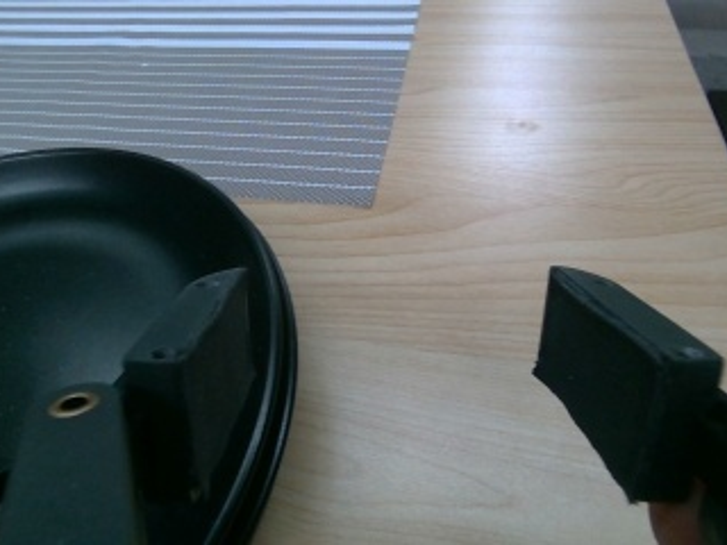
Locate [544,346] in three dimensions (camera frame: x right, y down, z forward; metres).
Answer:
(0.038, 0.015, 0.103)

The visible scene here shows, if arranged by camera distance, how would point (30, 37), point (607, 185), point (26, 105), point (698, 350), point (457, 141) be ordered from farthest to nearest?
1. point (30, 37)
2. point (26, 105)
3. point (457, 141)
4. point (607, 185)
5. point (698, 350)

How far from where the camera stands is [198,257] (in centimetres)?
19.5

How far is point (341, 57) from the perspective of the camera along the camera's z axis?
13.03 inches

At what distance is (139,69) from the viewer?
1.127 ft

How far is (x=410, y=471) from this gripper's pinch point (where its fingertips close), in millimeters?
77

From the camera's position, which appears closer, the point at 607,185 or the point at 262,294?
the point at 262,294

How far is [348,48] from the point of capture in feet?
1.107

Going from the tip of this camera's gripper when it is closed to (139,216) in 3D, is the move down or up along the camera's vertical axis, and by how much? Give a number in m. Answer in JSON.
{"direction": "up", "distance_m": 0.030}

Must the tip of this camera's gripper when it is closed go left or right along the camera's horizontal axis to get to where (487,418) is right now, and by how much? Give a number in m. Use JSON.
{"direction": "right", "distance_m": 0.035}

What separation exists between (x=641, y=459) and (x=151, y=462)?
0.072 meters

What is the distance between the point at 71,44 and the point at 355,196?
293 millimetres

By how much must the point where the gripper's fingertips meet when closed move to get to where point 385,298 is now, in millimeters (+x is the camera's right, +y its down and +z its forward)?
(2, 4, 93)

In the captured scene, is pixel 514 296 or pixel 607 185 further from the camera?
pixel 607 185

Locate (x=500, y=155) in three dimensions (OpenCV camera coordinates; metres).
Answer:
(0.071, -0.060, 0.256)

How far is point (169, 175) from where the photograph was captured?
20.3cm

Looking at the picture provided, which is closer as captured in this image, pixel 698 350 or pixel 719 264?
pixel 698 350

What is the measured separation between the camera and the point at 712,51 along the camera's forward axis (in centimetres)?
177.2

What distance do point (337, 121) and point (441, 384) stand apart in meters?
0.172

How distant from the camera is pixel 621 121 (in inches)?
10.44

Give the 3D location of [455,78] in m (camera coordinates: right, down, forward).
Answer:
(0.057, -0.120, 0.305)

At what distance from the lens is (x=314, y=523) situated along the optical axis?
154 mm

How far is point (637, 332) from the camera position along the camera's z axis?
0.074 meters

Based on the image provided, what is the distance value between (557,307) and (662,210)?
16.6 cm

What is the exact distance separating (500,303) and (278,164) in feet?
0.458

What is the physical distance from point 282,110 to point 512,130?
134 millimetres

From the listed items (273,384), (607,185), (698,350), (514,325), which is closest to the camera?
(698,350)
